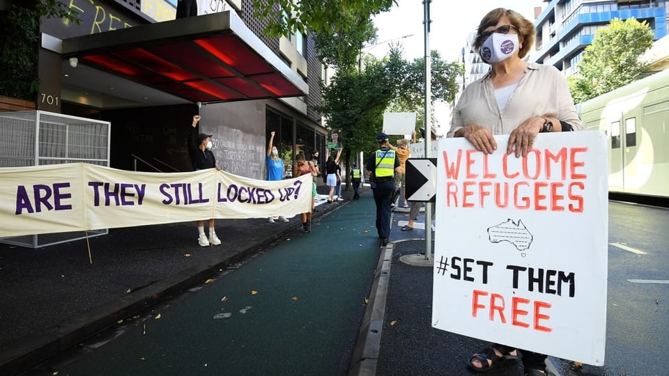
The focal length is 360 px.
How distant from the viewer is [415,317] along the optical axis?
3.27m

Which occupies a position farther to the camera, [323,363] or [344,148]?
[344,148]

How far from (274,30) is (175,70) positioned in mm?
3761

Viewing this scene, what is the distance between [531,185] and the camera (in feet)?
6.14

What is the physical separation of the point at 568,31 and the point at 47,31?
65.2 meters

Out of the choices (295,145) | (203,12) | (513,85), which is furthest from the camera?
(295,145)

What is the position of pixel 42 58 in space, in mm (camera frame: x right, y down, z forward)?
(-5490, -2434, 6867)

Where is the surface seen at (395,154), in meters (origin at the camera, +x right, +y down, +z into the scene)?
(1.08, -0.60, 6.45)

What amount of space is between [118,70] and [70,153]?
2849 millimetres

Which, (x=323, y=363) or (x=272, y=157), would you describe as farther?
(x=272, y=157)

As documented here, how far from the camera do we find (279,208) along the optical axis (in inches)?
322

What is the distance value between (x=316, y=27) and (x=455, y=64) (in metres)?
17.1

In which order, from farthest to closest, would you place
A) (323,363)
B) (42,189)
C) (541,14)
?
(541,14) > (42,189) > (323,363)

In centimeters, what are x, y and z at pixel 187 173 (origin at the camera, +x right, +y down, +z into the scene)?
(-257, -25, 639)

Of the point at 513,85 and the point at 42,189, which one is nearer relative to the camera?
the point at 513,85

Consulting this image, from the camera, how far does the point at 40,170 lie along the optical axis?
457 cm

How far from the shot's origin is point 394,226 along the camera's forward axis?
895cm

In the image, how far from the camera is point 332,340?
10.2 ft

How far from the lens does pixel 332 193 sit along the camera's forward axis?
15.0m

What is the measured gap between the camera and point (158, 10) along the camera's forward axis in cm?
984

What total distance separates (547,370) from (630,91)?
43.5 ft

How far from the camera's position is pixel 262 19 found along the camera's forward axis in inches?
253

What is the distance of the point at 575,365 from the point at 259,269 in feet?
13.2
